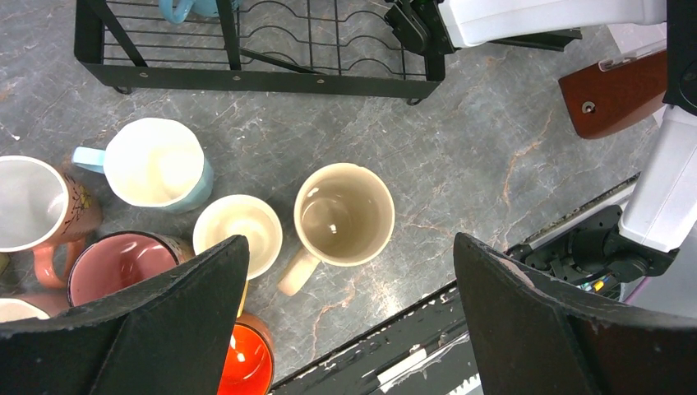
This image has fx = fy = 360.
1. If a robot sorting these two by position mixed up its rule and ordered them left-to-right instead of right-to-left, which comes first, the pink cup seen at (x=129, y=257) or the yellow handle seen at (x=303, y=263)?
the pink cup
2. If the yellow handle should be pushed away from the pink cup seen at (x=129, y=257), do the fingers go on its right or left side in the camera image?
left
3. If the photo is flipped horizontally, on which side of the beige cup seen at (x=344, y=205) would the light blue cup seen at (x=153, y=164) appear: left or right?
right
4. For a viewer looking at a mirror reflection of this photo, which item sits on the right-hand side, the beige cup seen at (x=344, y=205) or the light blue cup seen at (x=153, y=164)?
the light blue cup
